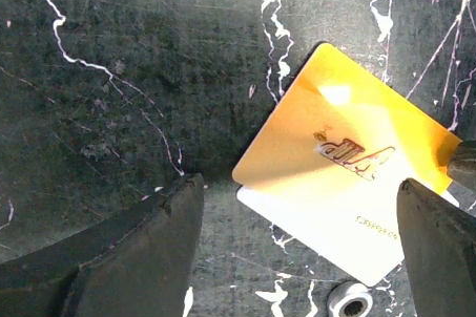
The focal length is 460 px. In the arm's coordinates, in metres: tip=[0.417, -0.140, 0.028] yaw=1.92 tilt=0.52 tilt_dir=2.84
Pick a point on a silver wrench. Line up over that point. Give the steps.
Silver wrench: pixel (348, 296)
Where the gripper would land: (288, 170)
Error right in the image: about 0.023 m
Error up in the image: about -0.065 m
Image right, in the arm's axes = (cos(yaw), sin(yaw)) = (cos(1.92), sin(1.92)) = (-0.342, 0.940)
Image up, in the arm's axes = (-sin(yaw), cos(yaw)) = (-0.940, -0.342)
Move = error right * image right + error up * image up = 0.023 * (-0.342, 0.940) + (-0.065) * (-0.940, -0.342) = (0.053, 0.044) m
Target = tip + move = (0.417, -0.140) + (0.053, 0.044) = (0.470, -0.096) m
Distance to move = sqrt(0.053^2 + 0.044^2) = 0.069 m
Lined up before moving (within 0.02 m)? 0.069 >= 0.02, so no
